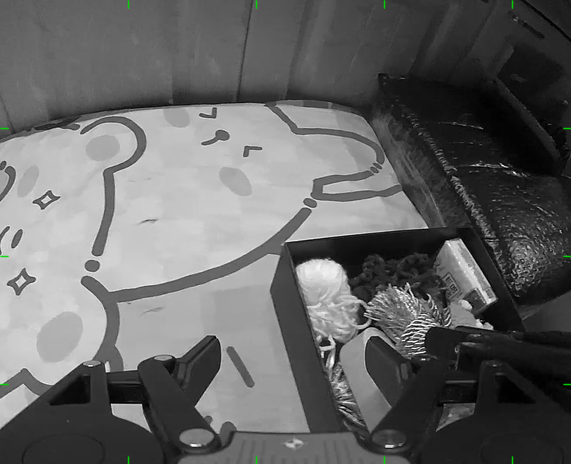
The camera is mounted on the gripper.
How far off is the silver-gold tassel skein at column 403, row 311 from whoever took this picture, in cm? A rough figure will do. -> 21
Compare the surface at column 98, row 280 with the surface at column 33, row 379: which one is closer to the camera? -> surface at column 33, row 379
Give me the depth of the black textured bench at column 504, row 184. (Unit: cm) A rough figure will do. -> 32
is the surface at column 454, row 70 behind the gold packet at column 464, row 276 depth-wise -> yes
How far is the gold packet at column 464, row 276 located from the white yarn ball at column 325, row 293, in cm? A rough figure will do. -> 14
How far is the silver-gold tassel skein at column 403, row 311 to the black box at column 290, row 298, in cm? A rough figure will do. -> 8
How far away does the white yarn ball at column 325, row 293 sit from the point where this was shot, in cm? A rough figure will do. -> 23
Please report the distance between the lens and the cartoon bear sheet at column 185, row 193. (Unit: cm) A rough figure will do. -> 33
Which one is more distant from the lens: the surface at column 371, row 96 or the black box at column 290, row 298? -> surface at column 371, row 96
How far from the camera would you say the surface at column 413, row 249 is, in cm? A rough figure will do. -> 28
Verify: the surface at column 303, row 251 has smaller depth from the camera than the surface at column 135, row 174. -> yes
